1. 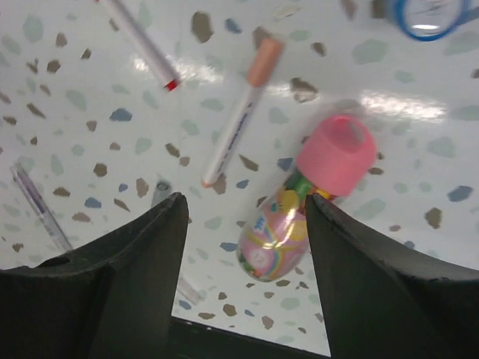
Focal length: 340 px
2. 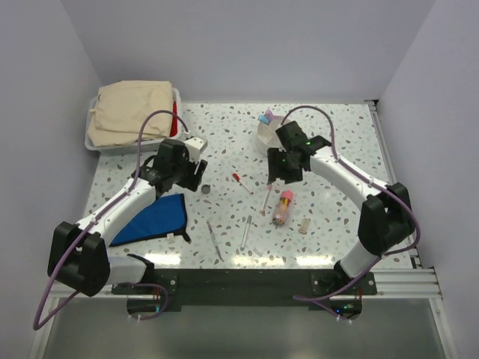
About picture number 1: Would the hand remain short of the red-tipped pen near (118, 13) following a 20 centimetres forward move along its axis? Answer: Nope
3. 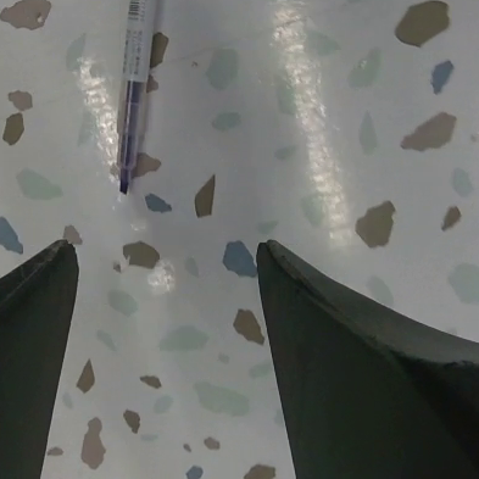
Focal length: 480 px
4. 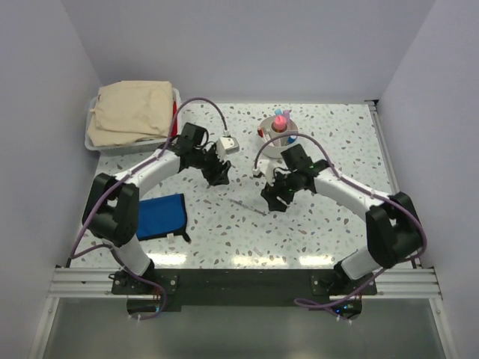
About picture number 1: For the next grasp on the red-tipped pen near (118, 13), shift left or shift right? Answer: left
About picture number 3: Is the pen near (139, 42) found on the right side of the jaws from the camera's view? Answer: Nope
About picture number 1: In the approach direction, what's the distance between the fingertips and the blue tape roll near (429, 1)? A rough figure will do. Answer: 5 centimetres or so.
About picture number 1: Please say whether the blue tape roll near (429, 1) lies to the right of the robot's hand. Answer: Yep
